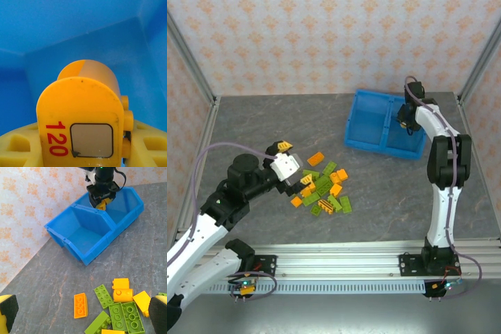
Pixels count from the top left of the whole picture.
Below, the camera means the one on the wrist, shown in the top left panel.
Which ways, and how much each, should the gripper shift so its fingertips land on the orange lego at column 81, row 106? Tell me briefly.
0.003 meters left, 0.033 meters up and 0.021 meters back.
